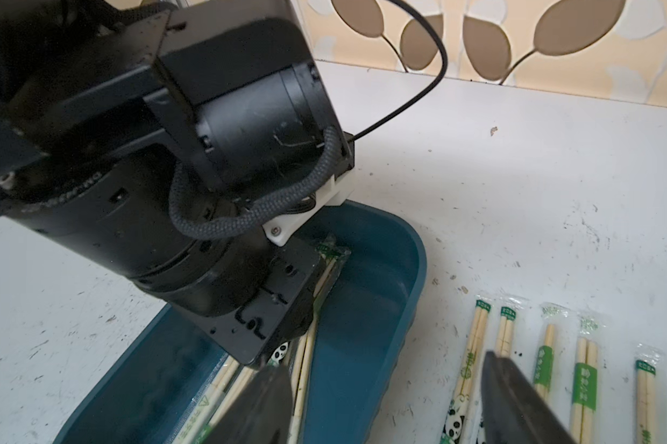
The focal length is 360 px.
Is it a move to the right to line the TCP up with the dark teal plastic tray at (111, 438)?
no
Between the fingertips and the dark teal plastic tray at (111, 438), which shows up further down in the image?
the dark teal plastic tray at (111, 438)
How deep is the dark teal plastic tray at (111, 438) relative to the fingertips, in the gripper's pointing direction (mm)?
77 mm
